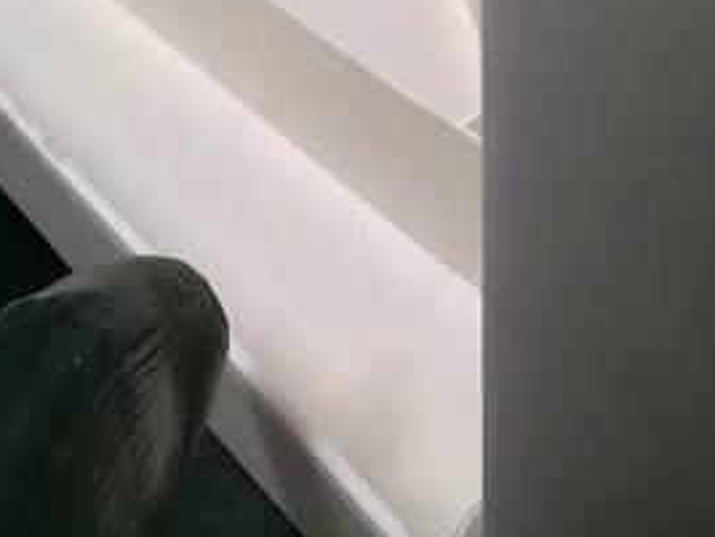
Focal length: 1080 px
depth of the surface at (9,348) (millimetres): 73
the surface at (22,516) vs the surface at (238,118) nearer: surface at (22,516)
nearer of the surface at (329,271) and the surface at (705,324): surface at (705,324)
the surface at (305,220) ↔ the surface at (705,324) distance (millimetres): 110
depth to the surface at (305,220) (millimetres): 168
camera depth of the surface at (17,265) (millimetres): 175
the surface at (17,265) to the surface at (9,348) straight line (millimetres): 106
